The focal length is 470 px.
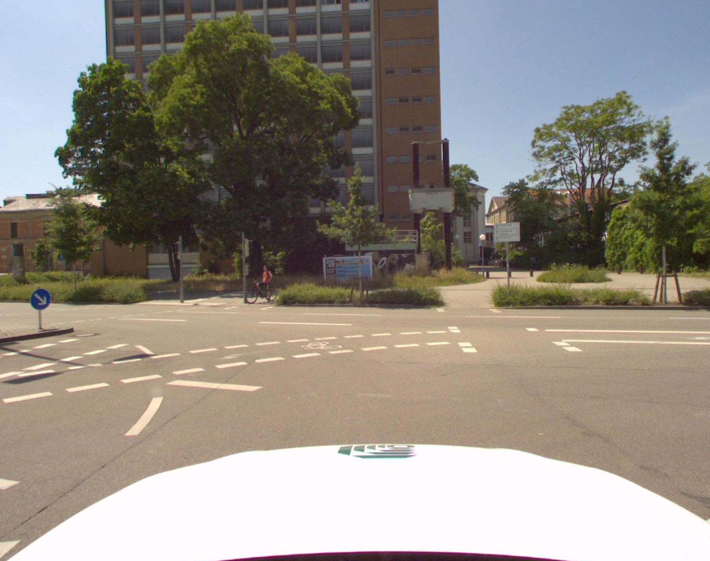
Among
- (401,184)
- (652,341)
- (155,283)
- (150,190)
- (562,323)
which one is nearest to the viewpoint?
(652,341)

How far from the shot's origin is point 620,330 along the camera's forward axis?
1147 cm

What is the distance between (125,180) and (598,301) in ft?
90.9

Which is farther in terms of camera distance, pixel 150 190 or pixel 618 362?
pixel 150 190

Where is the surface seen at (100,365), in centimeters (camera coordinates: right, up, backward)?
(-449, -148, -849)

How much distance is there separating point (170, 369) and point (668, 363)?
26.3 ft

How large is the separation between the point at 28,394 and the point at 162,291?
94.4 feet

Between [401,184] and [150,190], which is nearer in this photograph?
[150,190]

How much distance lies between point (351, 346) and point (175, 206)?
79.7ft

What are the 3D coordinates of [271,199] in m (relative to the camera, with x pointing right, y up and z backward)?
(-5.96, 5.70, -33.49)

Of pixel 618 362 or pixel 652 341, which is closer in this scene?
pixel 618 362

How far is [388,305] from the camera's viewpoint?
19.9m

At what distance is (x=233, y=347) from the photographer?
394 inches

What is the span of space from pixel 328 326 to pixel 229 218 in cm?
2043

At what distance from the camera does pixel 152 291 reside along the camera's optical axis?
33752 millimetres

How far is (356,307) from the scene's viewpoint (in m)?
20.5

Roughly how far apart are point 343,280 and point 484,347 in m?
20.3

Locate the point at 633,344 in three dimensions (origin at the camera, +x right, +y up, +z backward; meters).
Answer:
(5.60, -1.26, -9.29)

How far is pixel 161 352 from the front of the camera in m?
9.65

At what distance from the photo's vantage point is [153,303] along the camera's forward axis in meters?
26.0

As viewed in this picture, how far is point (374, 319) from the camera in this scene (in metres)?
15.2

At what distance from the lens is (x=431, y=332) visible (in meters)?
11.8

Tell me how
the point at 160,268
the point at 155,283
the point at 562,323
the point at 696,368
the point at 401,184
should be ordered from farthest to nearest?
the point at 401,184 > the point at 160,268 > the point at 155,283 > the point at 562,323 > the point at 696,368
